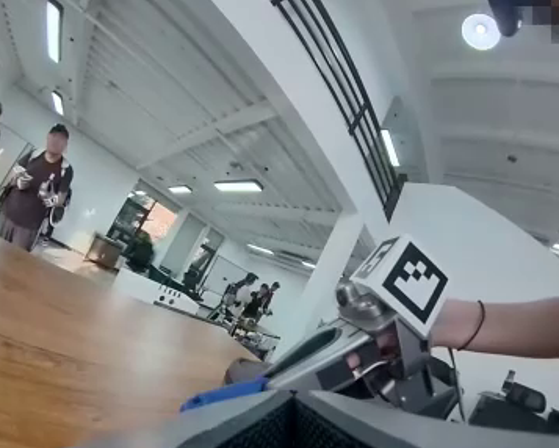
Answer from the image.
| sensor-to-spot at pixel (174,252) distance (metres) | 5.3 |
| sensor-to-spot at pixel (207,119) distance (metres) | 3.1 |
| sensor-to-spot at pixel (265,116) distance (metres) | 2.3 |
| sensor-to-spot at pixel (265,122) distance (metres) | 2.6 |
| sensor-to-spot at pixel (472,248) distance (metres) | 2.6 |
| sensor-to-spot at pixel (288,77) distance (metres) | 1.8 |
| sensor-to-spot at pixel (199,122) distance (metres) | 3.2 |
